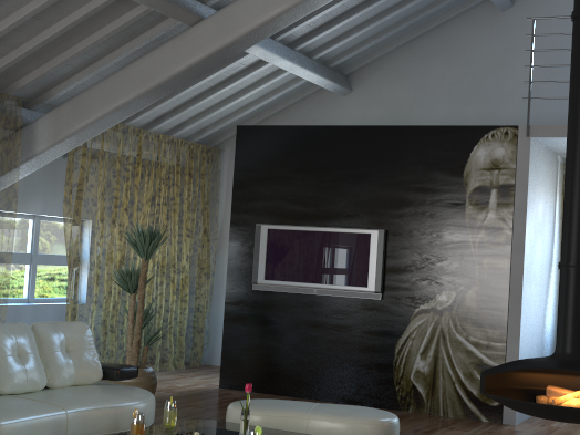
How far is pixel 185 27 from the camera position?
8.80 meters

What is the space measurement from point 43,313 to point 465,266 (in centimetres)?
450

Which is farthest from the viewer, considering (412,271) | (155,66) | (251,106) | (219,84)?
(251,106)

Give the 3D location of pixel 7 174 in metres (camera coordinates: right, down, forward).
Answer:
(-3.80, -0.58, 13.40)

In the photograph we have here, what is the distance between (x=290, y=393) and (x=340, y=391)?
52 cm

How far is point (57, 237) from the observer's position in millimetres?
10754

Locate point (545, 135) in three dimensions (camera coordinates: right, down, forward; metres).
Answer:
(2.21, -0.71, 8.42)

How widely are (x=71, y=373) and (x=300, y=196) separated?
3606 mm

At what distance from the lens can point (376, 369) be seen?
8975 millimetres

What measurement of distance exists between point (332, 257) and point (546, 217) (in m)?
2.06

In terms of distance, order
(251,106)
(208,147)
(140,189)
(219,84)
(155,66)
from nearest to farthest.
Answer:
(155,66), (219,84), (251,106), (140,189), (208,147)

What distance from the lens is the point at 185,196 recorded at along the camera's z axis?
21702mm

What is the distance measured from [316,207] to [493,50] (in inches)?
109

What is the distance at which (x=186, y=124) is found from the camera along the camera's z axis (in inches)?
430

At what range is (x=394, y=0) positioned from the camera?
9801mm

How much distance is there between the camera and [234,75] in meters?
10.2

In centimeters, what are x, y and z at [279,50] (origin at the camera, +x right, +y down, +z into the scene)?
(-10, -162, 952)

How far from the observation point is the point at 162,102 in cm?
1005

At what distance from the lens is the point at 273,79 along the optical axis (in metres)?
10.5

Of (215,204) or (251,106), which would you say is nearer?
(251,106)

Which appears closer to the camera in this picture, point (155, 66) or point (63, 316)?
point (155, 66)

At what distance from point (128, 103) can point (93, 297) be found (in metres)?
6.77

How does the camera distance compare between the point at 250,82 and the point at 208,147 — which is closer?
the point at 250,82
